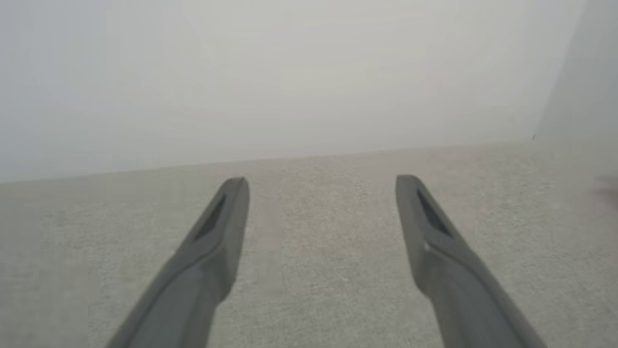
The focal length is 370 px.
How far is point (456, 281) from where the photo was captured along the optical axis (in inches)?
2.91

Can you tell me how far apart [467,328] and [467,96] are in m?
0.629

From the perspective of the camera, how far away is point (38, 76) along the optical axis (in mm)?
436

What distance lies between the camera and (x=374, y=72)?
546mm

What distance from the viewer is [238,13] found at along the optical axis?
1.472 feet

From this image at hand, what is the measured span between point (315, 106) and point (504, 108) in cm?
37.2

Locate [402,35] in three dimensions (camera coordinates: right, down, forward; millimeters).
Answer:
(138, -203, 524)

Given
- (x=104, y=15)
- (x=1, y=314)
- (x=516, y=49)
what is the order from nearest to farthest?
1. (x=1, y=314)
2. (x=104, y=15)
3. (x=516, y=49)

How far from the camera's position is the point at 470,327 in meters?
0.067

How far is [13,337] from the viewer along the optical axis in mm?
206

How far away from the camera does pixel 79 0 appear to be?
0.399m

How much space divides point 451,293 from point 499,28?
0.619 meters

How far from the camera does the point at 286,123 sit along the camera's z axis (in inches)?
21.98

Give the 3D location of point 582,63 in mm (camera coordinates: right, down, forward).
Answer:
(523, -209, 658)

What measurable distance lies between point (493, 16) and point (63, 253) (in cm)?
61.2

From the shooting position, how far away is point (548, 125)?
73.0 cm

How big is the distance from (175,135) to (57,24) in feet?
0.620

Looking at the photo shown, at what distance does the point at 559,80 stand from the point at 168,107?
2.269 ft

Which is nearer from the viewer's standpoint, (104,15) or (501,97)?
(104,15)

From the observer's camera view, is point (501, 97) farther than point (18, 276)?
Yes

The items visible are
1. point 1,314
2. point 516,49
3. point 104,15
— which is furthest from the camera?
point 516,49

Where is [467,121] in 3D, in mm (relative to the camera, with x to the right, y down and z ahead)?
(289, -95, 657)

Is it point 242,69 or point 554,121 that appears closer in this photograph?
point 242,69
